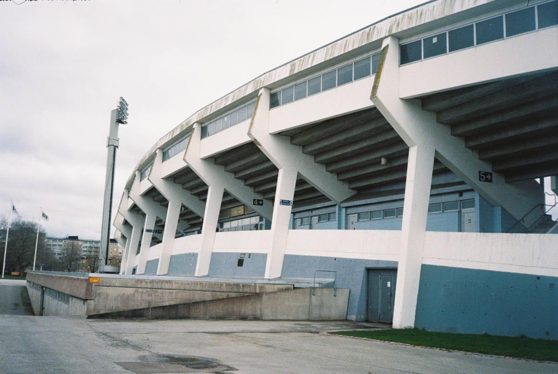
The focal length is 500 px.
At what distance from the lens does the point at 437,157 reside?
20.8 metres

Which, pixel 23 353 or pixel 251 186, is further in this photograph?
pixel 251 186

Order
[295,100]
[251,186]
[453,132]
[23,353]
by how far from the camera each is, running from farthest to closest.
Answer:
[251,186], [295,100], [453,132], [23,353]

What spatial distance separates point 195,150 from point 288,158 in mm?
8955

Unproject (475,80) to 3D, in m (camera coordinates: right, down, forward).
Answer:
(6.66, -3.60, 16.75)

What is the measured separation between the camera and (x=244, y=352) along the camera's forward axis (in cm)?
1030

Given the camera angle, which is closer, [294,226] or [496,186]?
[496,186]

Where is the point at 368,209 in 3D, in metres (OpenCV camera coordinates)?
(5.27, 1.35, 29.30)

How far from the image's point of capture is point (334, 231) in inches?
961

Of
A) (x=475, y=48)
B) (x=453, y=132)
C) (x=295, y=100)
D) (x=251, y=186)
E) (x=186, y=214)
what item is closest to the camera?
(x=475, y=48)

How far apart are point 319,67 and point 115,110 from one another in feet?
188

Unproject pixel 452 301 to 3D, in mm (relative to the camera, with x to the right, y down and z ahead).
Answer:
(6334, 4189, 18062)

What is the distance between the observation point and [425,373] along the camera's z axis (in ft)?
28.9

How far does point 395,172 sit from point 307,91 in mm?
7152

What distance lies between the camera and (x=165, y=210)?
53.2m

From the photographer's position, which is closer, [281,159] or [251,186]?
[281,159]

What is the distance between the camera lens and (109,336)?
12.0 meters

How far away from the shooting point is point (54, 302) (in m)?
27.1

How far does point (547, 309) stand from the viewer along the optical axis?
1534cm

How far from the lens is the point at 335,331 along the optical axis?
16.2 meters

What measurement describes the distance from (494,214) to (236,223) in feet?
89.0

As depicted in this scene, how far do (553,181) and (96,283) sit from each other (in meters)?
20.2

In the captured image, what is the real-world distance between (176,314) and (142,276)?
324 centimetres
